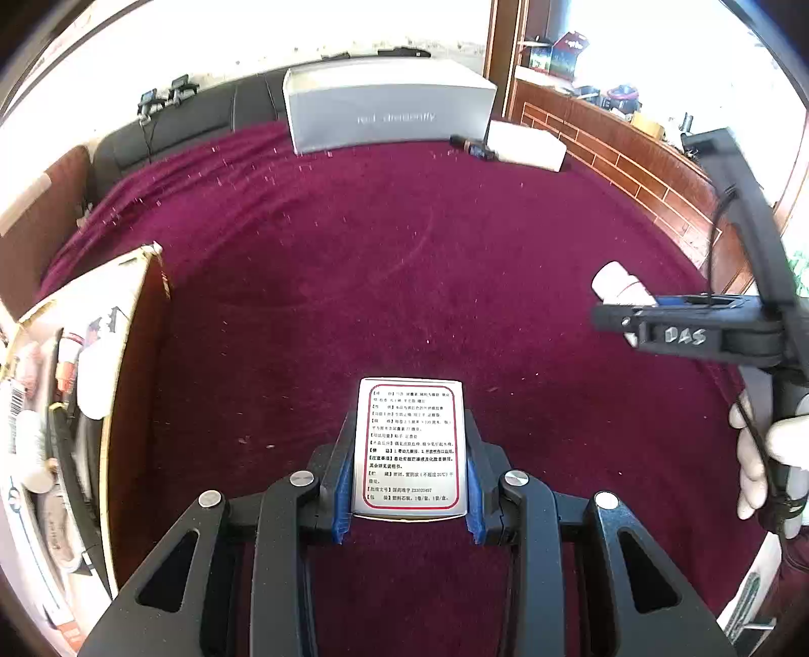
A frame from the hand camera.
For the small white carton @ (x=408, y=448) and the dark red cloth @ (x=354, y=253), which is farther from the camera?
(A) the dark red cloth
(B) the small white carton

(A)

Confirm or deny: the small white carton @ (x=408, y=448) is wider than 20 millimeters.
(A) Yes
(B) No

(A)

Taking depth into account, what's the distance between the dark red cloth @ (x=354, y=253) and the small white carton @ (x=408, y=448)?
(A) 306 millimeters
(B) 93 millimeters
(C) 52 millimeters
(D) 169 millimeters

(D)

